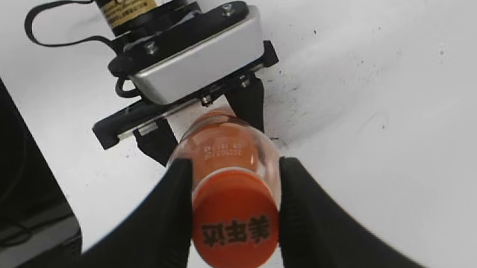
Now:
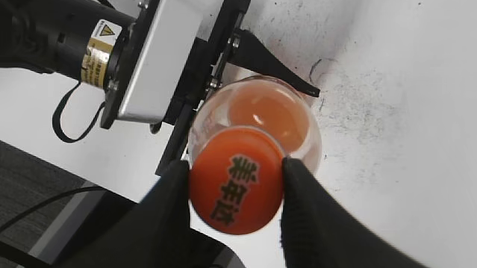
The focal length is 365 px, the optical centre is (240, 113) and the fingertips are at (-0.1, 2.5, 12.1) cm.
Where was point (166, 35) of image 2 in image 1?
[226, 48]
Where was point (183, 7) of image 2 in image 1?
[254, 38]
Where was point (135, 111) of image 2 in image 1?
[153, 83]
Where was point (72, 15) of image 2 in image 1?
out of view
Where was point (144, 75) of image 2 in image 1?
[187, 62]
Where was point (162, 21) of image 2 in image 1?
[233, 37]
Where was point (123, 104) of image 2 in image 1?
[148, 70]
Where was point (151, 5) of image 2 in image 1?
[233, 17]
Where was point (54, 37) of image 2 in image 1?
out of view
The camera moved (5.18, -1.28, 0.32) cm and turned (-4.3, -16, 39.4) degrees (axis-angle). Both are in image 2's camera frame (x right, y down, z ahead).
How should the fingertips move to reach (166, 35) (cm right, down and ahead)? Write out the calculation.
Same point in image 1: (226, 48)
Lens distortion: small
Without the rotation = (226, 48) rotated by (4.3, 16, -39.4) degrees = (273, 11)
Parallax in x = 273 - 166 = 107 px
Pixels from centre = 273 - 240 = 33 px
Depth = (focal length * move right - pixels from centre * move ahead) / parallax = (365 * 5.18 - 33 * 0.32) / 107 = (1890.7 - 10.56) / 107 = 1880.14 / 107 = 17.6 cm
Right of the camera = (x - centre x) * depth / focal length = (166 - 240) * 17.6 / 365 = -3.6 cm
Down from the camera = (y - centre y) * depth / focal length = (35 - 113) * 17.6 / 365 = -3.8 cm
From the fingertips = (right, down, depth) - fingertips = (-3.6, -3.8, 17.6) - (-0.1, 2.5, 12.1) = (-3.5, -6.3, 5.5) cm
Would closing now pinch that exact spot? no
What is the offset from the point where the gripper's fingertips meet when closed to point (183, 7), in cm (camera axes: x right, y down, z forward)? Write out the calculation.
Same point in image 1: (254, 38)
Lens distortion: small
Without the rotation = (254, 38) rotated by (4.3, 16, -39.4) degrees = (289, -18)
Parallax in x = 289 - 183 = 106 px
Pixels from centre = 289 - 240 = 49 px
Depth = (focal length * move right - pixels from centre * move ahead) / parallax = (365 * 5.18 - 49 * 0.32) / 106 = (1890.7 - 15.68) / 106 = 1875.02 / 106 = 17.7 cm
Right of the camera = (x - centre x) * depth / focal length = (183 - 240) * 17.7 / 365 = -2.8 cm
Down from the camera = (y - centre y) * depth / focal length = (7 - 113) * 17.7 / 365 = -5.1 cm
From the fingertips = (right, down, depth) - fingertips = (-2.8, -5.1, 17.7) - (-0.1, 2.5, 12.1) = (-2.7, -7.6, 5.6) cm
Would closing now pinch that exact spot? no
